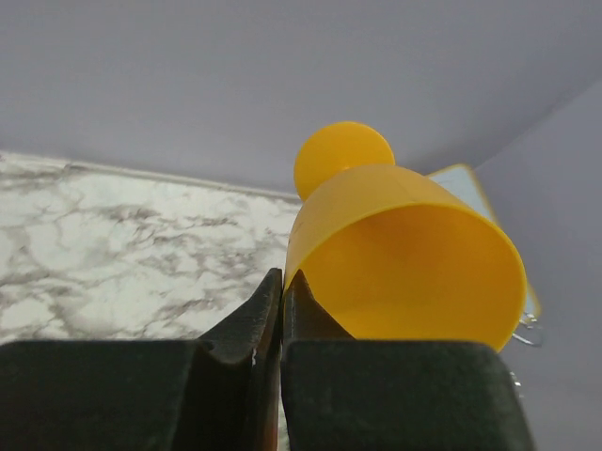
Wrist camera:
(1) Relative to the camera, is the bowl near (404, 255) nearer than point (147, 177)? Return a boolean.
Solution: True
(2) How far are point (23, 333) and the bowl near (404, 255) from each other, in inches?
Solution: 20.6
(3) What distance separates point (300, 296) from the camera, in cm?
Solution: 11.1
